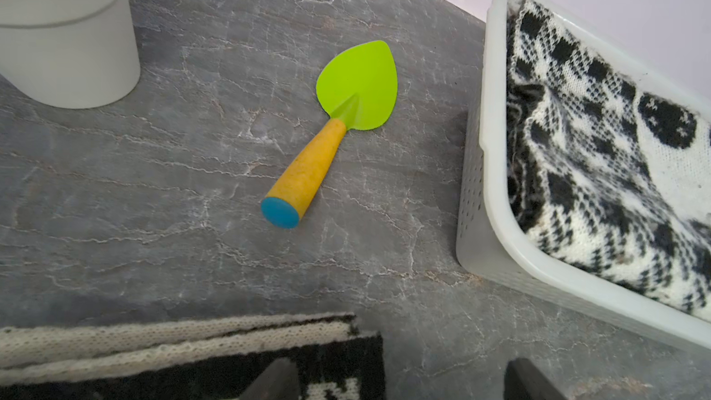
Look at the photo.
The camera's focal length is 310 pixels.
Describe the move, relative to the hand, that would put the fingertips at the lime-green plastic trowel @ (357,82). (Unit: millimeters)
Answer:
35 mm left, 51 mm up and 245 mm forward.
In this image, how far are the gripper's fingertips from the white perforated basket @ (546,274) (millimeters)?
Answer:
Looks like 89 mm.
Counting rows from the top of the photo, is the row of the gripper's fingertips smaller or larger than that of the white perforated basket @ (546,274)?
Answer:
The row number is larger for the gripper's fingertips.
